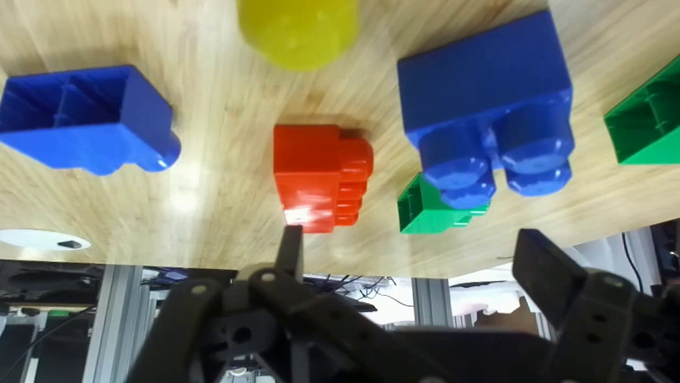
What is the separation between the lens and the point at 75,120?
0.176 m

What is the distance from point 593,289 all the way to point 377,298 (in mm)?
997

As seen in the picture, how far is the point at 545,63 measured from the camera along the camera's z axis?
14.3 cm

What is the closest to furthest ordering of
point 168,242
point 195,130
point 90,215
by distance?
point 195,130
point 90,215
point 168,242

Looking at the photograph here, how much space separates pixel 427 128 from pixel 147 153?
0.134 metres

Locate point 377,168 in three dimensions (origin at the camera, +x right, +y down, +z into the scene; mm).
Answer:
(28, -18, 283)

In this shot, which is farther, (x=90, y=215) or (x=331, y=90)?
(x=90, y=215)

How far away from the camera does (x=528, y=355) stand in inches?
3.45

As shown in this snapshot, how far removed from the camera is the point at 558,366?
74mm

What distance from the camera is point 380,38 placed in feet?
0.533

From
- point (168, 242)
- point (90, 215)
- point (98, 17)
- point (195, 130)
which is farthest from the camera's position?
point (168, 242)

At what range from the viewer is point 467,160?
150 mm

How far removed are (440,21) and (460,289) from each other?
1.272 meters

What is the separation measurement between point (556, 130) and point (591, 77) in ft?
0.243

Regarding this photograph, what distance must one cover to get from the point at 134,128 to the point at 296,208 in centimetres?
11.8

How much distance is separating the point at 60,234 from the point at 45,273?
2.549 m

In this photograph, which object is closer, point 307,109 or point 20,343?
point 307,109

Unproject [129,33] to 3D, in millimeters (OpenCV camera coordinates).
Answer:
(-85, -65, 157)

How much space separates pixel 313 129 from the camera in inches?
8.84

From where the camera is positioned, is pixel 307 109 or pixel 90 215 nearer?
pixel 307 109

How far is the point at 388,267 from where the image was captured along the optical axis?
2.150ft

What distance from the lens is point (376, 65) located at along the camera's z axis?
0.585 ft

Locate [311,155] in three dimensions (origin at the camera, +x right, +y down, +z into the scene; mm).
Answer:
(-16, -21, 219)
